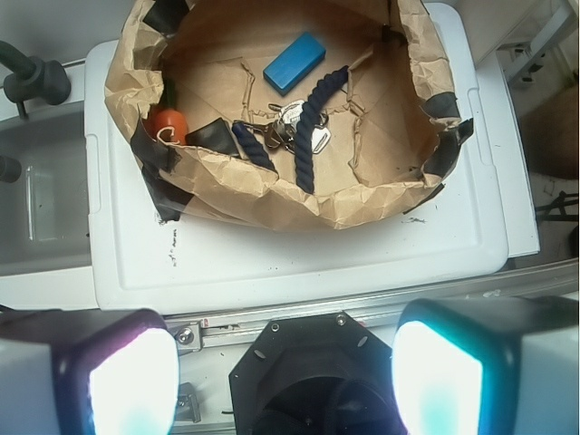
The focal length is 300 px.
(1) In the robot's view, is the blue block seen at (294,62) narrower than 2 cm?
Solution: nope
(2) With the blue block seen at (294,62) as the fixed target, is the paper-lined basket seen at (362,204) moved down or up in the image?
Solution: up
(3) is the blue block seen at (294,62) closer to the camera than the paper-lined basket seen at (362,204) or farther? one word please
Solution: farther
